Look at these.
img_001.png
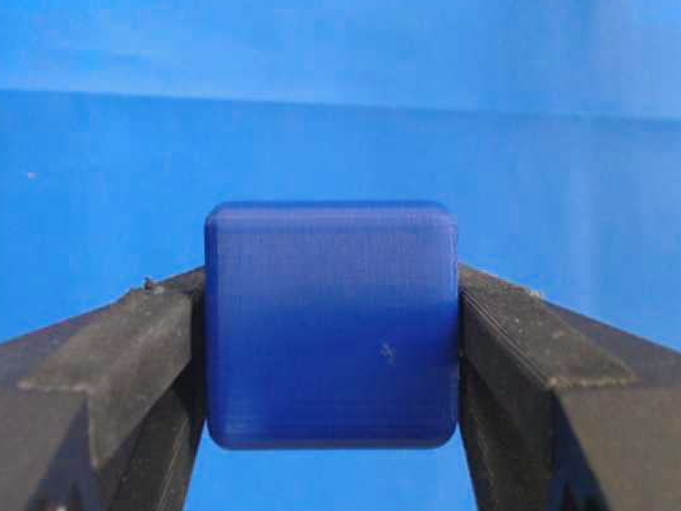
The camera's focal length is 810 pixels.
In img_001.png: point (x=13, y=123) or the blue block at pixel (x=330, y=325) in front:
The blue block at pixel (x=330, y=325)
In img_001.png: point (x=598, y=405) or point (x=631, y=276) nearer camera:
Point (x=598, y=405)
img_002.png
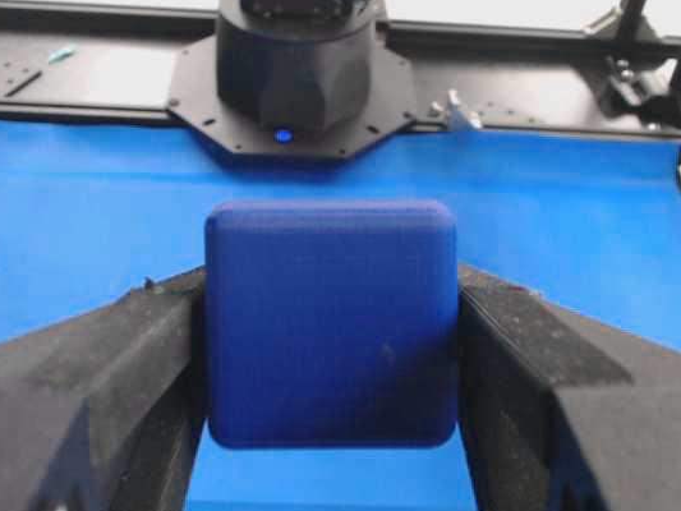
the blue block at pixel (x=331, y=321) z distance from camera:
5 inches
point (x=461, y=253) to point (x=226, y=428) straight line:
18 inches
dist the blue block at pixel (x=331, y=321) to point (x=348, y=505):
12 inches
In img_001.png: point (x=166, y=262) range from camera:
14 inches
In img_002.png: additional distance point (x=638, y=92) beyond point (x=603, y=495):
26 inches
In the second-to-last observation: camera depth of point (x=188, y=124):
15 inches
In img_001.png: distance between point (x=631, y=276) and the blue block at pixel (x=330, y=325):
11 inches
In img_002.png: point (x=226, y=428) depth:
5 inches
